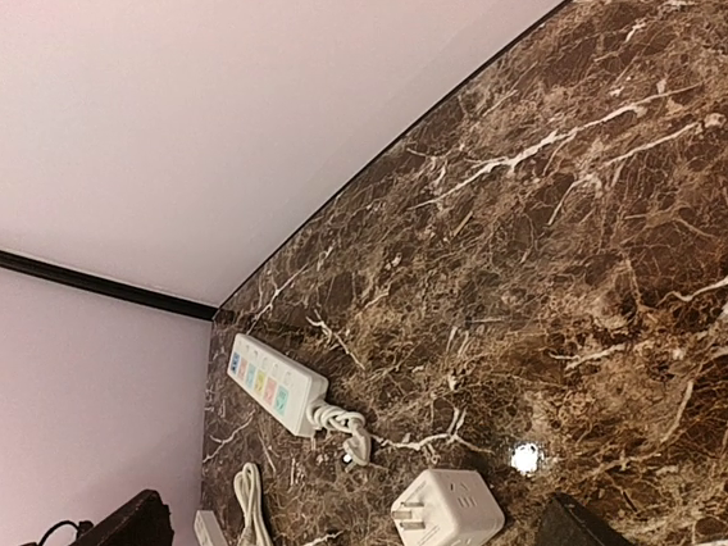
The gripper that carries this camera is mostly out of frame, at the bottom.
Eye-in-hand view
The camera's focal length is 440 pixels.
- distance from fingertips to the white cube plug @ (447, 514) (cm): 20.8
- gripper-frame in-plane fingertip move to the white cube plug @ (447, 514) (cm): 6.2 right / 15.9 down
